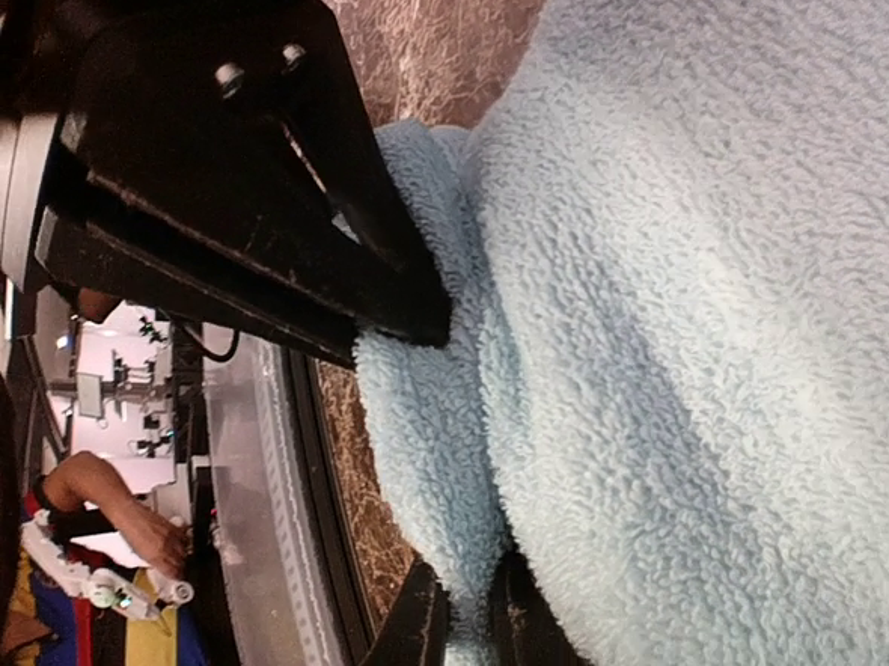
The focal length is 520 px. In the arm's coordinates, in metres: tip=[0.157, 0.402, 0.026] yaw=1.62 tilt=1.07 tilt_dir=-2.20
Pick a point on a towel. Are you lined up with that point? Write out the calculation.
Towel: at (708, 190)
Where the gripper would land if lowered vertically: (481, 564)
Offset right in the picture ≈ 0.050 m
Offset up in the picture ≈ 0.063 m
Picture right, in the arm's axes = (cos(yaw), sin(yaw)) = (cos(1.62), sin(1.62)) = (-0.049, 0.999)
Picture up, in the arm's axes = (-sin(yaw), cos(yaw)) = (-0.999, -0.049)
Move = offset right · picture right + offset up · picture up = 0.050 · (-0.049, 0.999) + 0.063 · (-0.999, -0.049) = (-0.065, 0.047) m
New position = tip + move = (0.157, 0.402) + (-0.065, 0.047) = (0.092, 0.449) m
Length of the move = √((-0.065)² + 0.047²) = 0.080 m
Lined up (within 0.02 m)? 0.080 ≥ 0.02, so no
